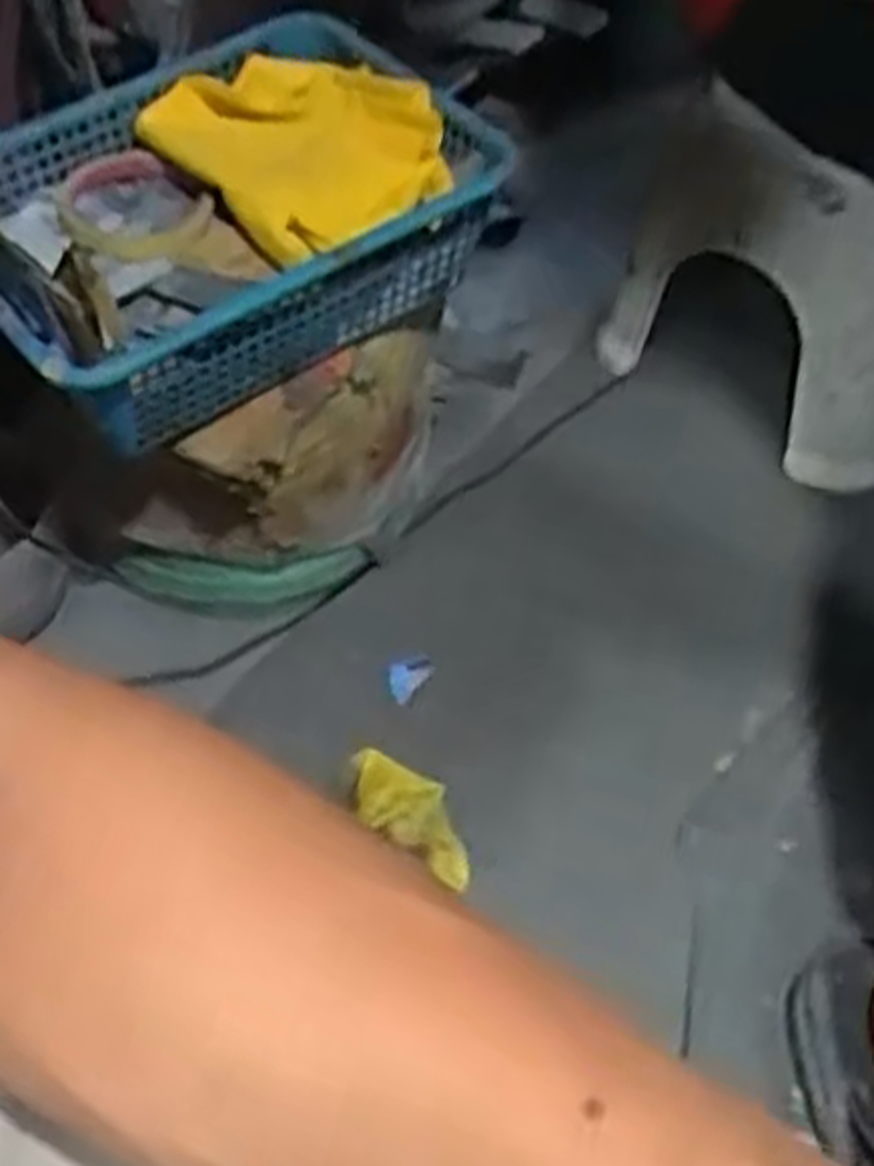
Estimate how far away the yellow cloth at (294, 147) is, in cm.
82.6
